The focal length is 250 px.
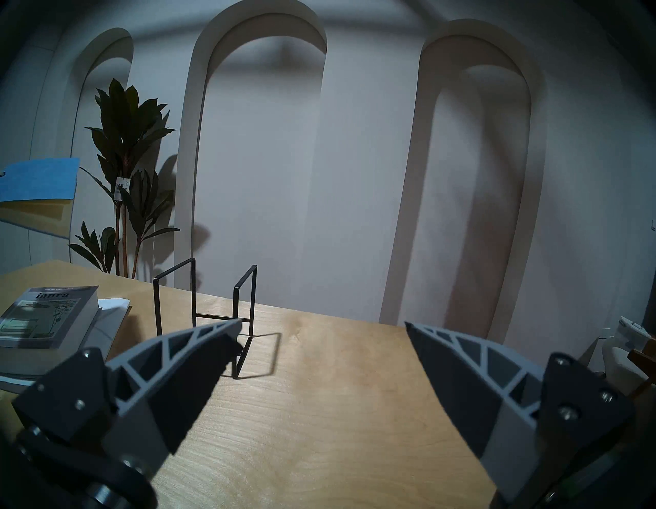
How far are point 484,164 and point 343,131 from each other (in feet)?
2.90

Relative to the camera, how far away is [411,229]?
4.956ft

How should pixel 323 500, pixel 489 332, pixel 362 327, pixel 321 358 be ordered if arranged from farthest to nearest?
1. pixel 489 332
2. pixel 362 327
3. pixel 321 358
4. pixel 323 500

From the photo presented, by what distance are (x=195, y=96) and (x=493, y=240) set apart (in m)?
2.06

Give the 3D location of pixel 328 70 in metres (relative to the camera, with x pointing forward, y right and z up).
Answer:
(1.217, 0.024, 0.968)

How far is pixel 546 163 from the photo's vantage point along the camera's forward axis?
118.1 cm

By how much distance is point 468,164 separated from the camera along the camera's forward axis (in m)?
1.41

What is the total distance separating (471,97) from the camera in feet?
4.40

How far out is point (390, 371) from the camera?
40.5 cm

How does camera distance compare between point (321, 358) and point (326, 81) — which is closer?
point (321, 358)

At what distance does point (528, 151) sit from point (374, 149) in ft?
3.33

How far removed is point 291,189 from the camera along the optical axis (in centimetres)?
152.5

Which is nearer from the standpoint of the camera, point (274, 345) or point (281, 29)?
point (274, 345)

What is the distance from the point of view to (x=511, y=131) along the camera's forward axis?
1.34 metres

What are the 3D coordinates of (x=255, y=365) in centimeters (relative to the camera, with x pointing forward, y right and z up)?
(37.6, -10.7, -17.3)

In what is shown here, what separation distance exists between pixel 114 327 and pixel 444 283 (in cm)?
162.9

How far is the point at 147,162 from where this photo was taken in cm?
138.5

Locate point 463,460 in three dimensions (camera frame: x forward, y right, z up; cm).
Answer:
(23.9, 16.1, -23.7)

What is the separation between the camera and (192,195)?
1.57m

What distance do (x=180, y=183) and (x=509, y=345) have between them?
223.5 cm

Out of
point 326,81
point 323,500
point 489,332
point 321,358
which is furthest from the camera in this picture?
point 489,332

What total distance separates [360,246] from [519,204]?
3.452ft
